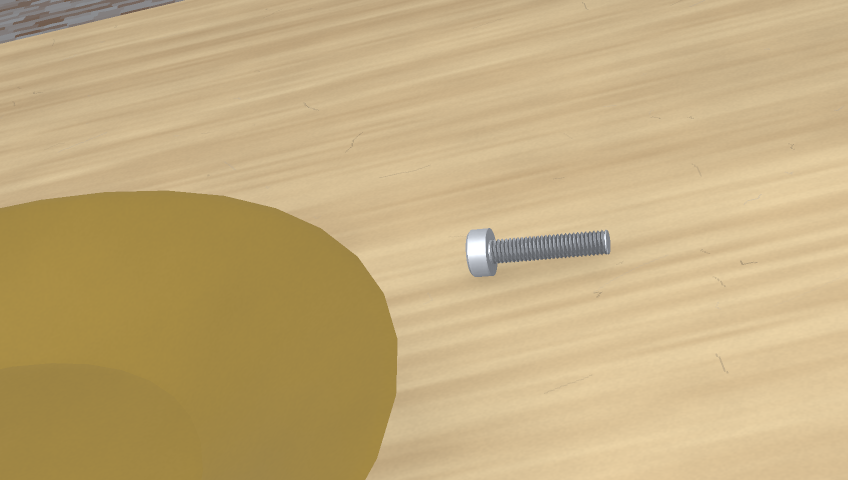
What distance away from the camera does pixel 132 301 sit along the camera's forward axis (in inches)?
12.26

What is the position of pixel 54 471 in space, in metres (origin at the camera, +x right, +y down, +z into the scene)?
(-0.066, 0.041, 0.278)

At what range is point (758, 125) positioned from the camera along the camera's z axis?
0.34 m

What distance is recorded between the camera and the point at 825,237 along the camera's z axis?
29.3cm

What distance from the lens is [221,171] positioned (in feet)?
1.24

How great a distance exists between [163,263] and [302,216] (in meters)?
0.04

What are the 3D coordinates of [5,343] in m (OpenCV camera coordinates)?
(-0.085, 0.021, 0.316)

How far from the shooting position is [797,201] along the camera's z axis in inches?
12.07

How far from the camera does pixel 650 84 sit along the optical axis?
0.37 meters

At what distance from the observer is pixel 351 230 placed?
33.8cm

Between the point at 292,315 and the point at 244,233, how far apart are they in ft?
0.10

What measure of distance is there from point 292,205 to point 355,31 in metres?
0.10

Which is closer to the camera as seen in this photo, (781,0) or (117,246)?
(117,246)

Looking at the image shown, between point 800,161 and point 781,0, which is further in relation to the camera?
point 781,0

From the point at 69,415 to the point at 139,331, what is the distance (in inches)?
0.90

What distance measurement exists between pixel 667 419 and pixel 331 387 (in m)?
0.06

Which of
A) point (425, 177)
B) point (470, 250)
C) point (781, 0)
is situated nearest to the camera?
point (470, 250)

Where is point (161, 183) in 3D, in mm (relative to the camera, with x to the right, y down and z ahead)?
(-64, -14, 380)

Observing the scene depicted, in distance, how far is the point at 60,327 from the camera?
0.32 m

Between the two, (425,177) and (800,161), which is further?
(425,177)

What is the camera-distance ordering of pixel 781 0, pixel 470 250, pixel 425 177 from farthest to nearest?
pixel 781 0 > pixel 425 177 > pixel 470 250

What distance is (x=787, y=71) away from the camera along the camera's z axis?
14.00 inches

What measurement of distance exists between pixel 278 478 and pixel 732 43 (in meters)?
0.18
